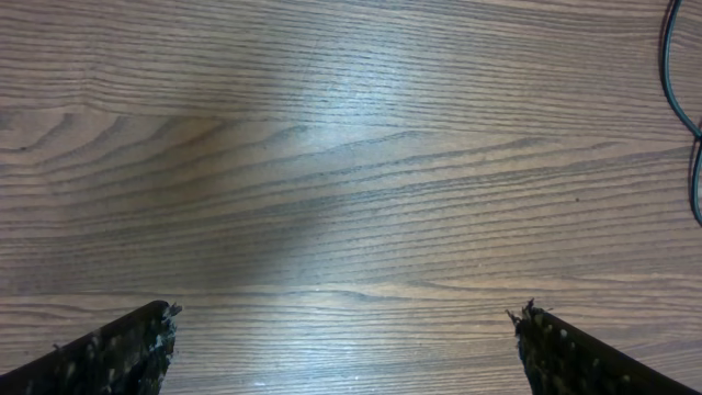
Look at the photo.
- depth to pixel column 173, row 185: 0.24 meters
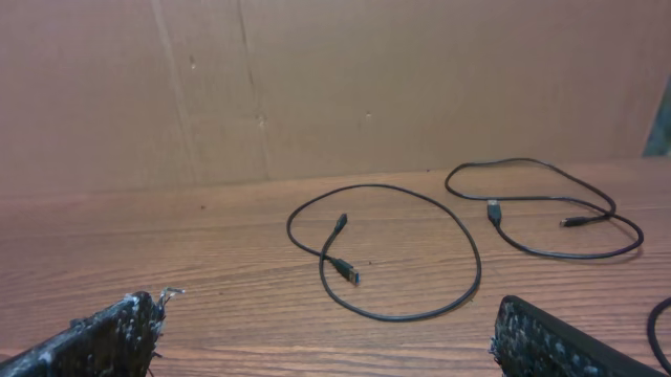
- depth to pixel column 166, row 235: 0.51 meters
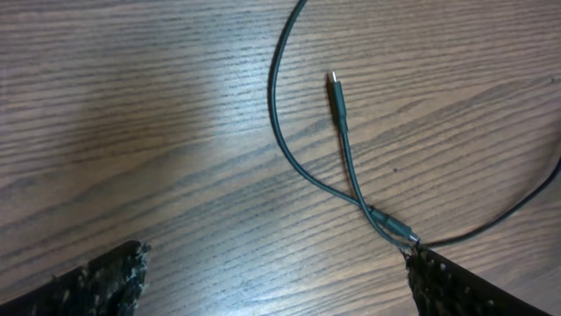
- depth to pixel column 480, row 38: 0.22 meters
